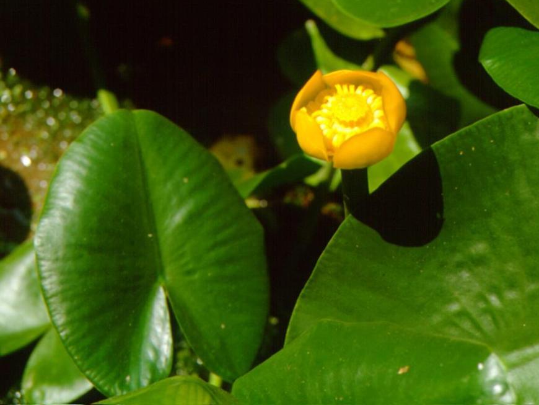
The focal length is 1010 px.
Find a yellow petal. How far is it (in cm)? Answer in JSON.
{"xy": [364, 149], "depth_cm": 37.6}
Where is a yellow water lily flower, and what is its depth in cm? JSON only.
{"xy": [347, 117], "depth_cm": 39.5}
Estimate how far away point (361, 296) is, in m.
0.428
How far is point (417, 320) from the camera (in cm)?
42.1
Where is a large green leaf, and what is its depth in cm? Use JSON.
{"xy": [148, 253], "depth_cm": 43.5}
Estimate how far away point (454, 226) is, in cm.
41.5
